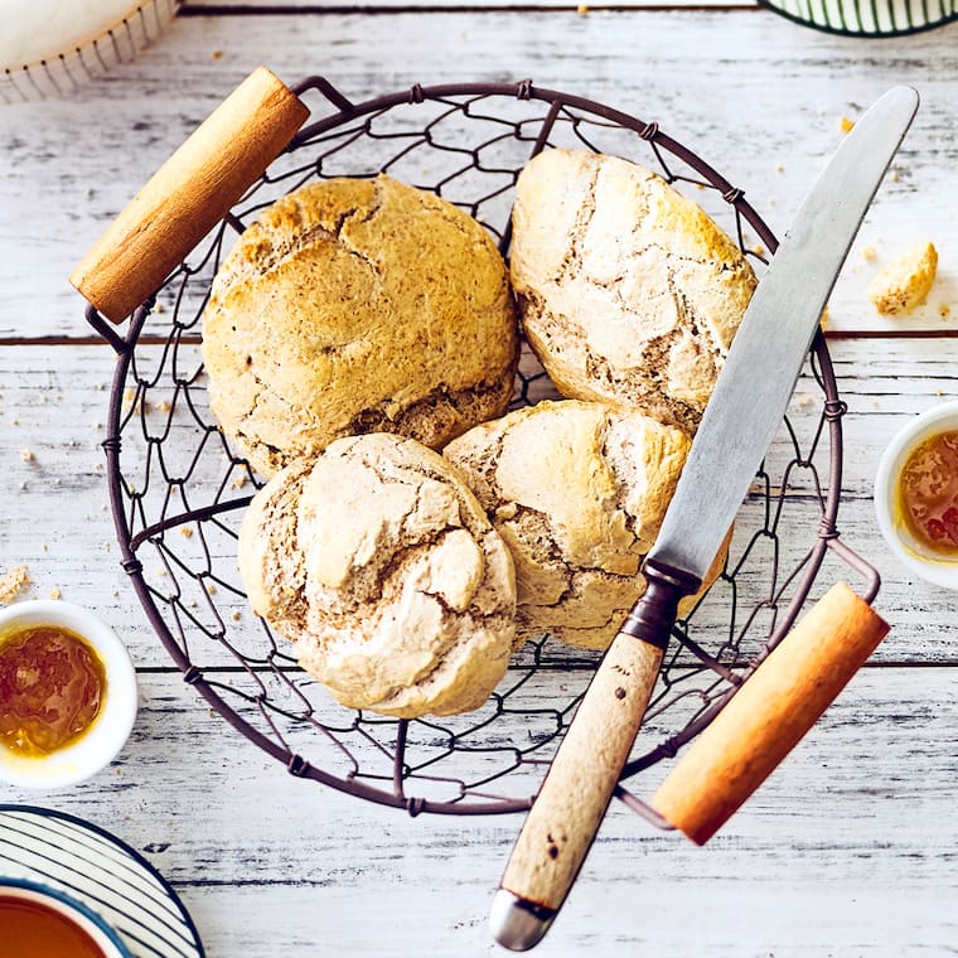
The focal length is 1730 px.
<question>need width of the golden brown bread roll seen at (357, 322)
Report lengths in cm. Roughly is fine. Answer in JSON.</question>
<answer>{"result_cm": 8}</answer>
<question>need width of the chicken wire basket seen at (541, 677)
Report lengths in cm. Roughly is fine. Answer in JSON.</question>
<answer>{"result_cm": 21}</answer>
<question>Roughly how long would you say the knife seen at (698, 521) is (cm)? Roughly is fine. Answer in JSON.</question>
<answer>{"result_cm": 24}</answer>
